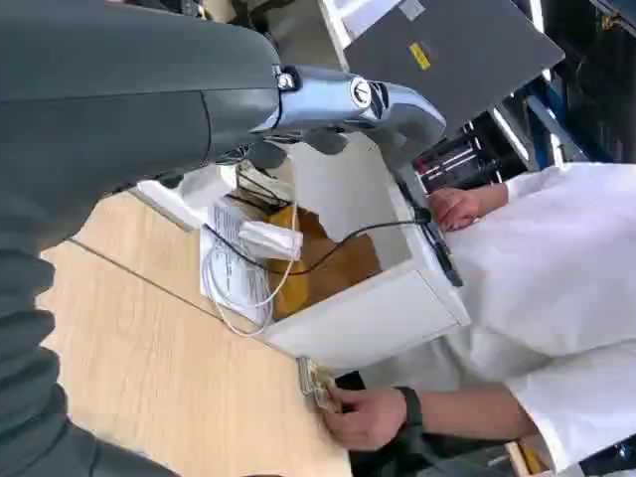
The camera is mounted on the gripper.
Query: Could you work out the distance between the surface at 592,368 and the surface at 528,331 (centimeters)? Tell me briefly.
Result: Around 10.0 cm, point to point.
Query: Estimate depth: the surface at 592,368. I need it in centimeters. Tell me briefly.
Result: About 59.7 cm from the camera.
Query: Is the surface at 631,384 farther from the camera than the surface at 550,242, or is it the other way around? Answer in a sentence.
Result: The surface at 550,242 sits farther back.
